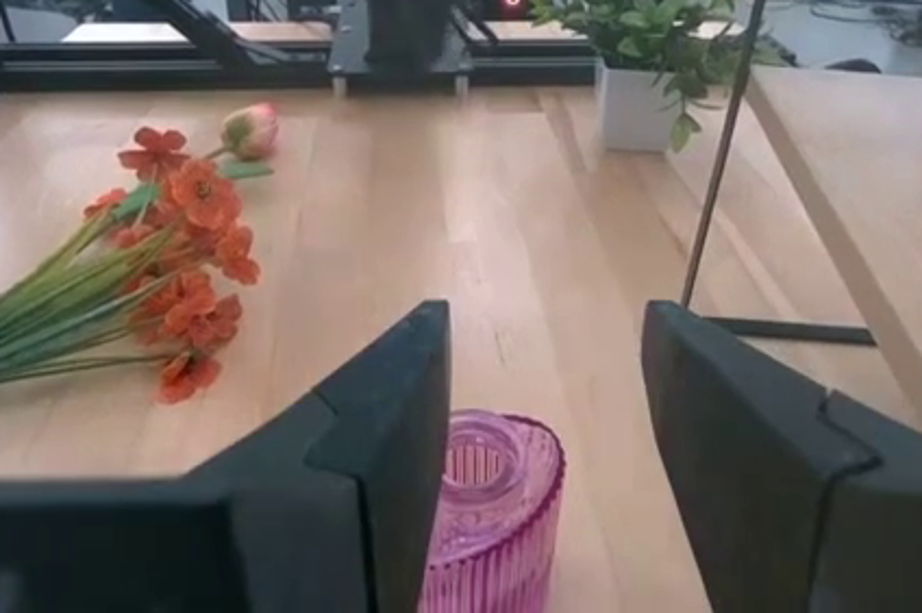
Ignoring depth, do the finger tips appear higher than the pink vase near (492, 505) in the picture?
Yes.
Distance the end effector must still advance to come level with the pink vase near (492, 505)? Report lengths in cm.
~6.6 centimeters.
